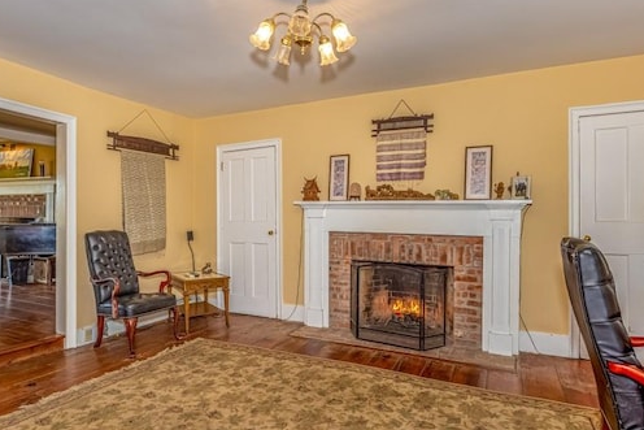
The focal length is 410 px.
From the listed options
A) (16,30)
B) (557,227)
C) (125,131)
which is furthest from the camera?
(125,131)

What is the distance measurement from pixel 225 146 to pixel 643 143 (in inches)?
167

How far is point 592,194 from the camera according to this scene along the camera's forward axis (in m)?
3.62

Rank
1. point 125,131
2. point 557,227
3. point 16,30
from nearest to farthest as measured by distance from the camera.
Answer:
point 16,30 < point 557,227 < point 125,131

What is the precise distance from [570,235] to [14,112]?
16.1ft

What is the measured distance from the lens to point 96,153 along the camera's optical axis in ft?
13.5

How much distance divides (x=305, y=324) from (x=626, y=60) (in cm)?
380

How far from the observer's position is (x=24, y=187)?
7.50m

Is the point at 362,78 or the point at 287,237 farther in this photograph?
the point at 287,237

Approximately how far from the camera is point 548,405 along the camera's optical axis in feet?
8.79

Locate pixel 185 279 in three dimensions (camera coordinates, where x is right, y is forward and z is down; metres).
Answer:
(-1.48, 4.29, 0.70)

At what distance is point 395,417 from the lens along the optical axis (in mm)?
2466

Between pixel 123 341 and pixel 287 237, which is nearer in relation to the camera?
pixel 123 341

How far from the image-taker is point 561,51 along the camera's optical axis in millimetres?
3368

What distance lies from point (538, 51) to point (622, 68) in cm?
78

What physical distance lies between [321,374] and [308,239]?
1.75m

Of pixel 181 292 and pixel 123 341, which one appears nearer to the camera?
pixel 123 341

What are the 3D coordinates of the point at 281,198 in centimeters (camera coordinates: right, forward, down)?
(-50, 488, -20)

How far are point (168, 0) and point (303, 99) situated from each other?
2269 millimetres

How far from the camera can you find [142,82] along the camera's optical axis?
3.91 m

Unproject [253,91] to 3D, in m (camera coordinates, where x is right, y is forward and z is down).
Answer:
(-0.72, 4.26, -1.28)

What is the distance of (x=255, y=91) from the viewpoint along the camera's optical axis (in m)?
4.27

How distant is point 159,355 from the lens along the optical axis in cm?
349
